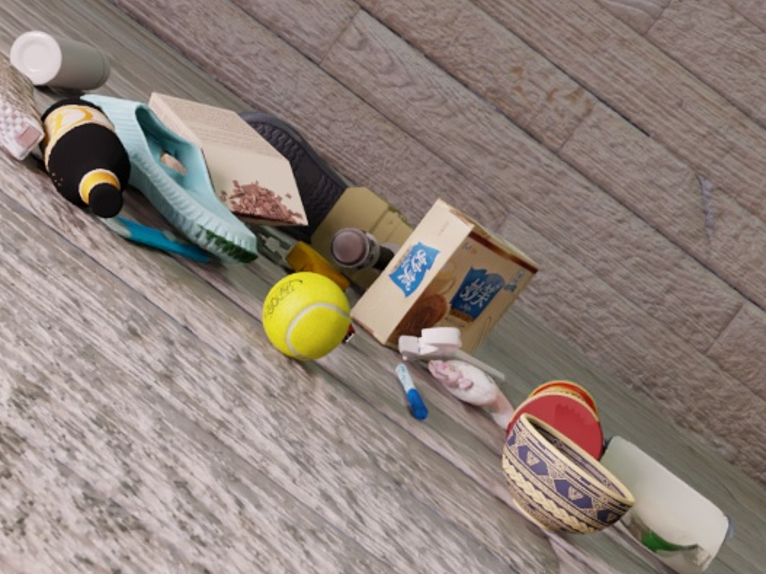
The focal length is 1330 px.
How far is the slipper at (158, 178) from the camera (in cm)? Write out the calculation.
Edge pixels: (87, 95), (258, 256)
Actual span across the view ≈ 20.3 cm
Span in pixels = √((258 - 87)² + (256 - 95)²) = 235 px
Depth = focal length × actual span / span in pixels = 1330 × 20.3 / 235 = 114.9 cm
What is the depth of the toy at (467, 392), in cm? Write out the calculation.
Edge pixels: (429, 361), (512, 416)
Actual span across the view ≈ 10.1 cm
Span in pixels = √((512 - 429)² + (416 - 361)²) = 100 px
Depth = focal length × actual span / span in pixels = 1330 × 10.1 / 100 = 134.3 cm
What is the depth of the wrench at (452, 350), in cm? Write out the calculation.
Edge pixels: (398, 348), (504, 374)
Actual span across the view ≈ 11.7 cm
Span in pixels = √((504 - 398)² + (374 - 348)²) = 109 px
Depth = focal length × actual span / span in pixels = 1330 × 11.7 / 109 = 142.8 cm
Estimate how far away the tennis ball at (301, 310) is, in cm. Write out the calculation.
Edge pixels: (261, 317), (350, 317)
Actual span across the view ≈ 6.7 cm
Span in pixels = 350 - 261 = 89 px
Depth = focal length × actual span / span in pixels = 1330 × 6.7 / 89 = 100.1 cm
